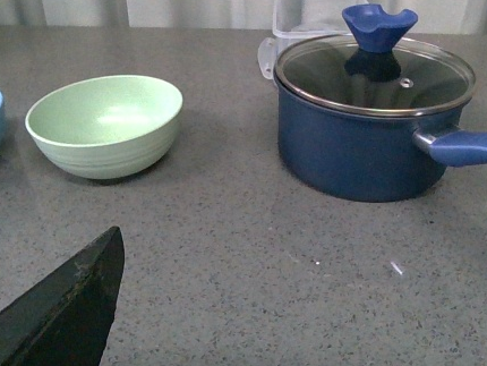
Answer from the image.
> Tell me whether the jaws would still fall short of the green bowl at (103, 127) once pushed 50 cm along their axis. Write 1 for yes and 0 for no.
0
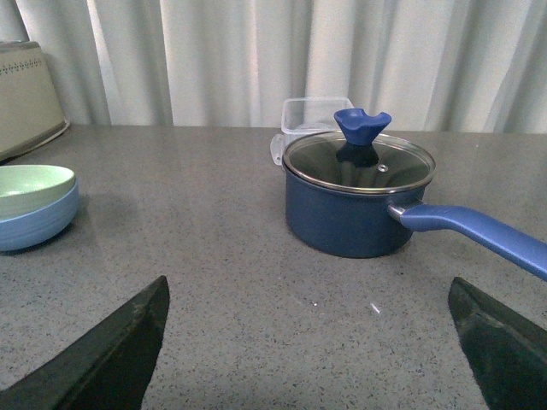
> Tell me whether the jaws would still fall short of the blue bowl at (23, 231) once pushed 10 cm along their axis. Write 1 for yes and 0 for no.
1
